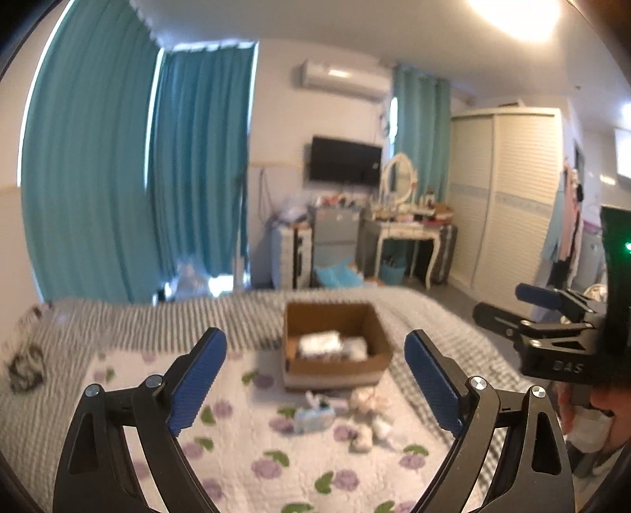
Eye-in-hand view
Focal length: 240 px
**Question:** checking depth order, the open cardboard box located at (335,343) or pixel (118,154) nearer the camera?
**Answer:** the open cardboard box located at (335,343)

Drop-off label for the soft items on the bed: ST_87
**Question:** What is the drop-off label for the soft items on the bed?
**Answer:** ST_87

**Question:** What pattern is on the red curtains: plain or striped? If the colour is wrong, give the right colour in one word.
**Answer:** Teal

**Question:** How distant is pixel (369,430) from the open cardboard box located at (335,343)?
**Answer:** 0.20 meters

**Question:** Say which is nearer to the lens: the wardrobe located at (508,197) or the light-blue tissue pack located at (313,418).
**Answer:** the light-blue tissue pack

**Question:** Depth reading at pixel (454,143)?
**Answer:** 2.25 meters

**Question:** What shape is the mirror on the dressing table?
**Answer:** The mirror is oval.

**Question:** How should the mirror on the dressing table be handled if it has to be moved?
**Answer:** Gently, with a steady grip

